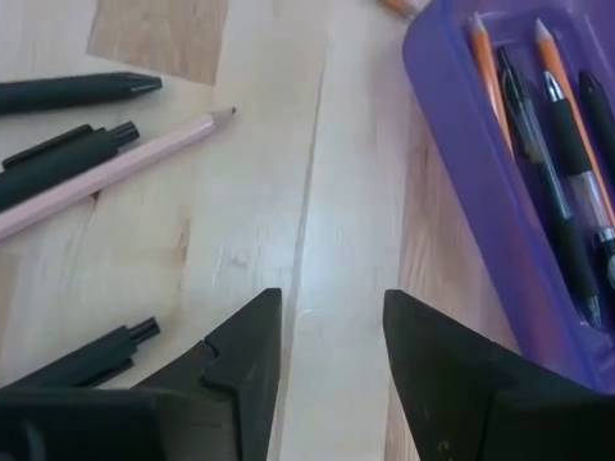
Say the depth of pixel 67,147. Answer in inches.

It's about 5.3 inches away.

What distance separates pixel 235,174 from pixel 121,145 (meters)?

approx 0.042 meters

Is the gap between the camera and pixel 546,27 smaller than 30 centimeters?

Yes.

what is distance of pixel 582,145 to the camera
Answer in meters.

Estimated at 0.210 meters.

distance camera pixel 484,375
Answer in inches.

About 2.5 inches.

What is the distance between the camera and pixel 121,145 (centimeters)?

The camera is 14.2 centimeters from pixel 121,145.

